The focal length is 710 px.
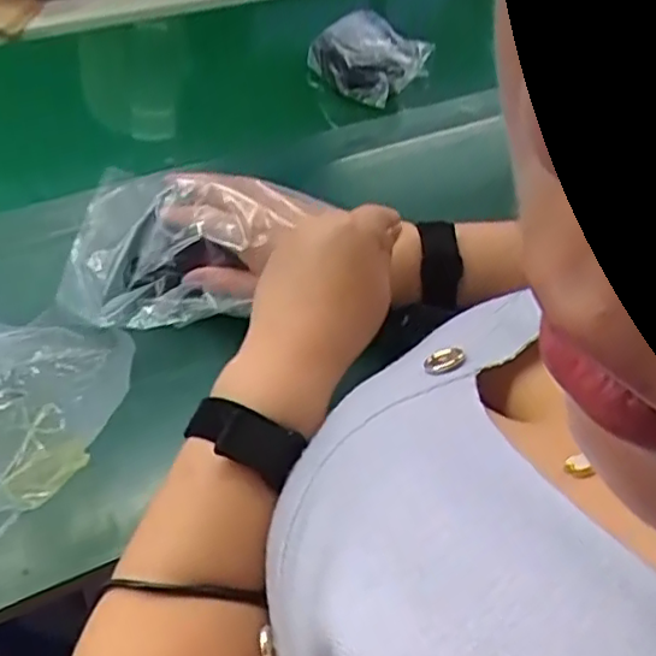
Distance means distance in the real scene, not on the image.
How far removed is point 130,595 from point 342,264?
179 mm

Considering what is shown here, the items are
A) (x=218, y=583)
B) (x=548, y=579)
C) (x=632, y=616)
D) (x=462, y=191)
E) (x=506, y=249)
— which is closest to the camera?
(x=632, y=616)

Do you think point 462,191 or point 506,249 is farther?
point 462,191

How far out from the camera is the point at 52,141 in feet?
3.448

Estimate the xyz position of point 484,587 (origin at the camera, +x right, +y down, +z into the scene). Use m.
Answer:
(0.041, 0.069, 0.188)

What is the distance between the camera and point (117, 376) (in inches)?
17.57

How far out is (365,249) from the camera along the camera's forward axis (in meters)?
0.362

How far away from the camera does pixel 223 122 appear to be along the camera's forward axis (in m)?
1.026

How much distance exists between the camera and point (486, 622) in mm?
177

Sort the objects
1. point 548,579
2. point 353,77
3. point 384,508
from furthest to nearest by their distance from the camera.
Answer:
1. point 353,77
2. point 384,508
3. point 548,579

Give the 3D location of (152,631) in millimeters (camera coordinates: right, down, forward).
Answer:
(-70, 120, 280)

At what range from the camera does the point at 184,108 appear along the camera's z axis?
93.1 centimetres

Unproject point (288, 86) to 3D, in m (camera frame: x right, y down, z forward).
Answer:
(-0.064, -0.388, 1.134)

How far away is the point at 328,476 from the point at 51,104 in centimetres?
85.0

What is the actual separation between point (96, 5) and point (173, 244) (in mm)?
481

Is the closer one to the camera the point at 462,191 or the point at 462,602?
the point at 462,602

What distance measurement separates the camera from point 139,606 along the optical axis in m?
0.287

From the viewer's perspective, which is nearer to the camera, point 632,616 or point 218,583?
point 632,616

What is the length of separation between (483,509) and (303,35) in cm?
108.0

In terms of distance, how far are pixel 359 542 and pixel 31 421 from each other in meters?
0.270

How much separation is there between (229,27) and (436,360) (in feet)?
2.654

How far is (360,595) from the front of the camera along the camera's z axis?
0.203 metres

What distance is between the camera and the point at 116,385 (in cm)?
43.8
